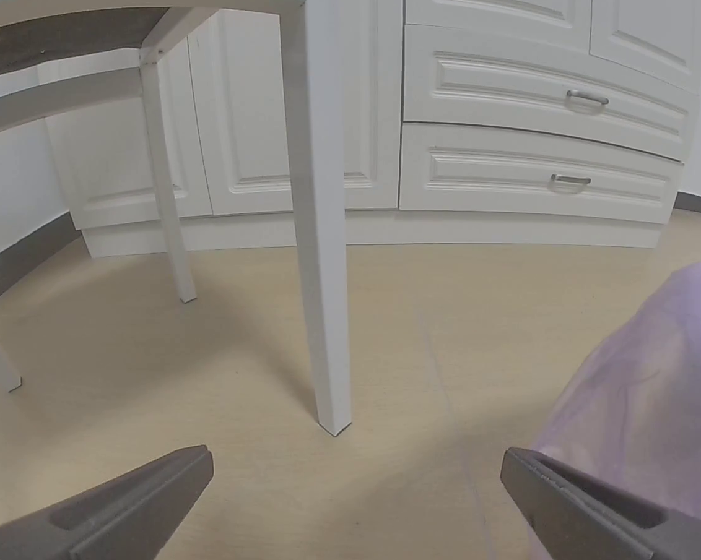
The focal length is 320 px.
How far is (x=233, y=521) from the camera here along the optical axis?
0.222 metres

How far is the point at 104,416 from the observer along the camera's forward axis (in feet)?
1.009

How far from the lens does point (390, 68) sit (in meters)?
0.527

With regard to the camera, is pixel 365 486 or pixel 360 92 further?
pixel 360 92

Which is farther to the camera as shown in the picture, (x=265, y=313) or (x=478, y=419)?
(x=265, y=313)

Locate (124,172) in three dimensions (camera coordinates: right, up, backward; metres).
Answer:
(-0.500, 0.242, -0.605)

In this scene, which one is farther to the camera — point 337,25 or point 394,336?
point 394,336

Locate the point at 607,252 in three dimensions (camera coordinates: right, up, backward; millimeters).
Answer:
(661, 79, -688)

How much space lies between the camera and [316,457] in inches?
11.11

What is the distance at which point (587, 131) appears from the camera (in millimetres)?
564

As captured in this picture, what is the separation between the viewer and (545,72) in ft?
1.680

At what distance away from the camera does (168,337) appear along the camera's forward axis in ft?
1.453

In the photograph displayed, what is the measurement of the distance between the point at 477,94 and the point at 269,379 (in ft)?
2.009

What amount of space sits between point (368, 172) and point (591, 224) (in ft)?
1.895

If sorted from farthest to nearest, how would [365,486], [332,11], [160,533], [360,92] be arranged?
[360,92] → [365,486] → [332,11] → [160,533]

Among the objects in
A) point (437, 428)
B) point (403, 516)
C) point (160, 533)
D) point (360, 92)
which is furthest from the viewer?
point (360, 92)

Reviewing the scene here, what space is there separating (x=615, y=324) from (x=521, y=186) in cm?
35.1

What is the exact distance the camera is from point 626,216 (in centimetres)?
66.5

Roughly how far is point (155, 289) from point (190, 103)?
0.373 meters

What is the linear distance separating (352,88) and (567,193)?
20.81 inches

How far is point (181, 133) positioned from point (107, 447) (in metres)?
0.572

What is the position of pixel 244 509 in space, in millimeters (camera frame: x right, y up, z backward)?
(-93, -199, -232)

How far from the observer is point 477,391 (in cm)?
35.0
